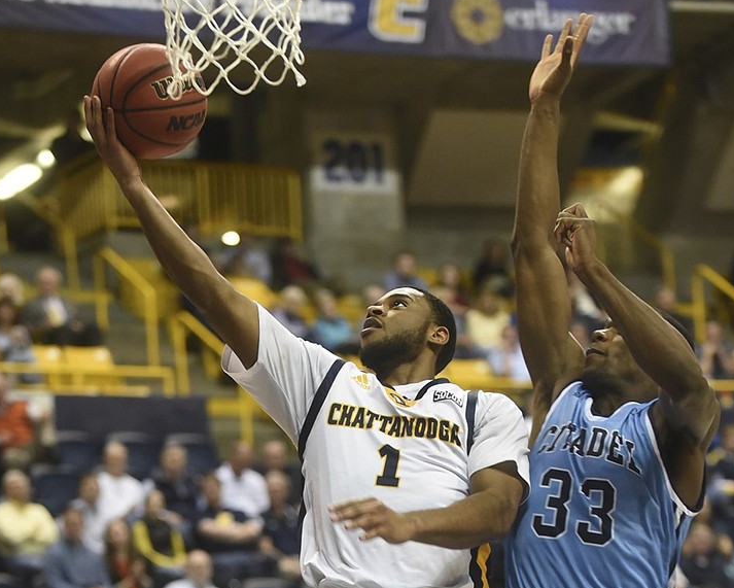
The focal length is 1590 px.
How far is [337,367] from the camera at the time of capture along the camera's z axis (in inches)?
188

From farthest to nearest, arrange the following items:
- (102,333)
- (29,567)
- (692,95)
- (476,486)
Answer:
(692,95)
(102,333)
(29,567)
(476,486)

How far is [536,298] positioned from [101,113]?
158cm

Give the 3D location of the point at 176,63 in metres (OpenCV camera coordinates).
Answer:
(-0.59, -0.71, 4.90)

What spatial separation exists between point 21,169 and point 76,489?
890 cm

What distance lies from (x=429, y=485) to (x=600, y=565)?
0.68 meters

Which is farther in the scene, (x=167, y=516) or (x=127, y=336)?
(x=127, y=336)

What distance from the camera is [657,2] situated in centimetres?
1669

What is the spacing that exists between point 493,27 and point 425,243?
4202 millimetres

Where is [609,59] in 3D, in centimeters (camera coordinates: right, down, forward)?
(254, -245, 1666)

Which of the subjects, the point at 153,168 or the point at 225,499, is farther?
the point at 153,168

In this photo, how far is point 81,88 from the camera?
18.7 meters

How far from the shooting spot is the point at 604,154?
75.1ft

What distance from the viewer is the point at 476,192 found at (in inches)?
798

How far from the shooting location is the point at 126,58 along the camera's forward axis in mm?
4838

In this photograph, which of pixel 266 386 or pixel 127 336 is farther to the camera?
pixel 127 336

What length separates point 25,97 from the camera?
20.0m

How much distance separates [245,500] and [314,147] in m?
7.49

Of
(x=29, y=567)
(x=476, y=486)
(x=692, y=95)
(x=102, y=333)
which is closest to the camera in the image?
(x=476, y=486)

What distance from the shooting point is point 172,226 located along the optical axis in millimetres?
4569

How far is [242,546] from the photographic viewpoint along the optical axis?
38.4 feet

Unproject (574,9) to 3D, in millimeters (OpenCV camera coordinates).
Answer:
(2173, -2968, 16664)

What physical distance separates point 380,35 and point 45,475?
633cm
